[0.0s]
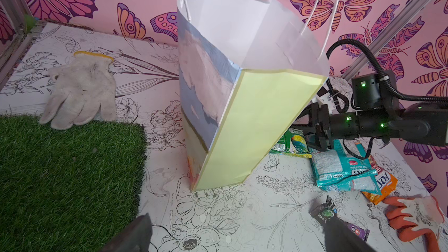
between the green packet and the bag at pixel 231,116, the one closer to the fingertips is the bag.
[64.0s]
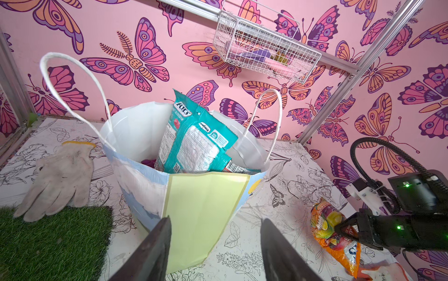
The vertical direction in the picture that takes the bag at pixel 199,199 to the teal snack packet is up.
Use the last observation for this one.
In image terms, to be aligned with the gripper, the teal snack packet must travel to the right.
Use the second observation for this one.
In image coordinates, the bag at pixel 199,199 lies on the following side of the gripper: left.
